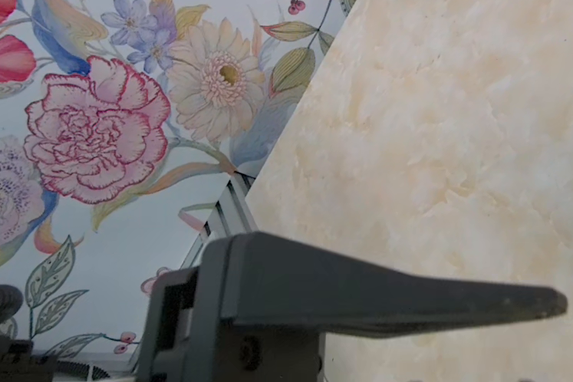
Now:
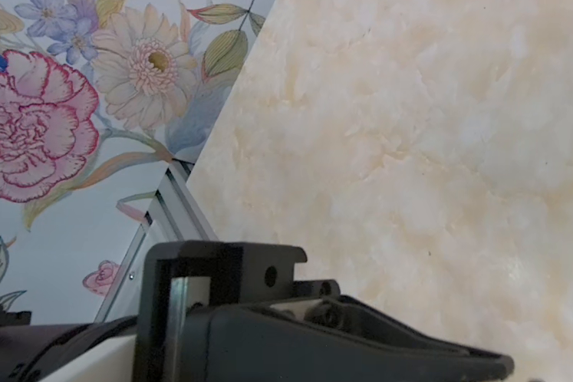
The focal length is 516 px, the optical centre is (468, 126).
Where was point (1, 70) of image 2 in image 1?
[83, 75]
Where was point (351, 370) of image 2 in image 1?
moved
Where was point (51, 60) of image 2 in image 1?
[130, 68]
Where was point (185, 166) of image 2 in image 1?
[245, 180]
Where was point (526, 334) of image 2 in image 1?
out of view
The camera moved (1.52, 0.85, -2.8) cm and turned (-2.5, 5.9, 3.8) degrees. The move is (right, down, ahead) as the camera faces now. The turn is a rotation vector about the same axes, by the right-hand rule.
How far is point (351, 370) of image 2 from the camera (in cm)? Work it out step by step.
Match in image 1: it moved, so can't triangulate
Depth by eye ~ 13.2 cm
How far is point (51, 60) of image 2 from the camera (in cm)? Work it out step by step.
Match in image 1: (130, 68)
Lens distortion: small, but non-square pixels can throw off triangulation
Depth by eye ~ 52.3 cm
